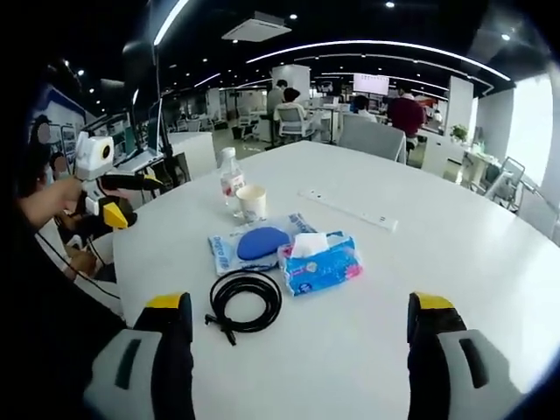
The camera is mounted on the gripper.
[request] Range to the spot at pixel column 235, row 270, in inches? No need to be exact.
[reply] About 12 inches.
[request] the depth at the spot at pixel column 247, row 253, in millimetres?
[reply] Its depth is about 363 millimetres.
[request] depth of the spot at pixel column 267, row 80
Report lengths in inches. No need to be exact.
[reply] 192 inches or so.
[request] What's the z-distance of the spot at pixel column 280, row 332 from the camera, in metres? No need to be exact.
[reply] 0.24 metres or so.
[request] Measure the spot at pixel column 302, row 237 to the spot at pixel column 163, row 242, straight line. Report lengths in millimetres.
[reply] Best guess: 378 millimetres.
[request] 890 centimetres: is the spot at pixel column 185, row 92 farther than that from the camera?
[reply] No
